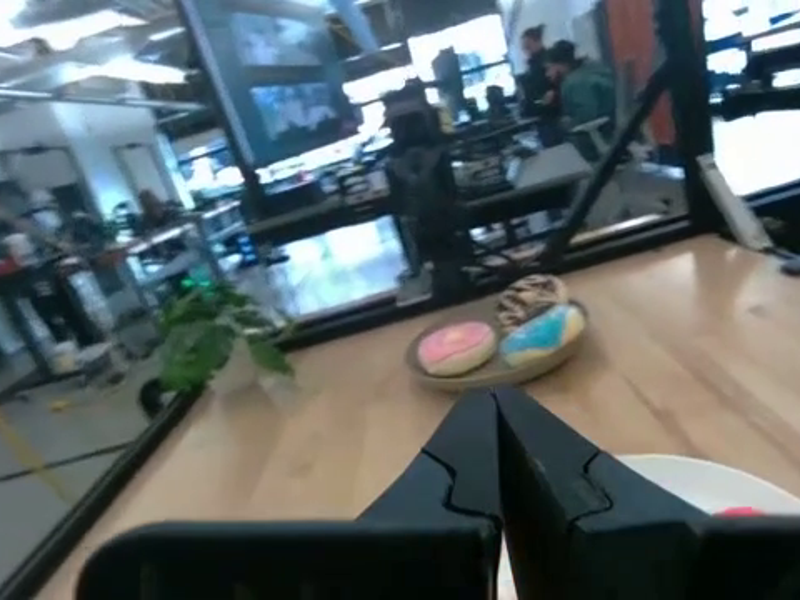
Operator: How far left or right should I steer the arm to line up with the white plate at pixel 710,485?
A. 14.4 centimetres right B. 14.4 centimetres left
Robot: A
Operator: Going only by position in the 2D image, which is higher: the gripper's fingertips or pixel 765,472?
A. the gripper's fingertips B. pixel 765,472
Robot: A
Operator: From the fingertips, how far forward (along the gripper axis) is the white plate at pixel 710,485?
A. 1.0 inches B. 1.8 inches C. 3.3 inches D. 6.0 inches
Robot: D
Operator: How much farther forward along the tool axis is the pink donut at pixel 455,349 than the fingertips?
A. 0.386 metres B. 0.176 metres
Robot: A
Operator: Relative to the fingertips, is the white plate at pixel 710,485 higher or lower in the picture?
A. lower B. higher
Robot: A
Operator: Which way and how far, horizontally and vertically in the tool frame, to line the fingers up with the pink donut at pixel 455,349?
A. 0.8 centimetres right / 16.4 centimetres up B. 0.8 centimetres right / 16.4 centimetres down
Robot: B
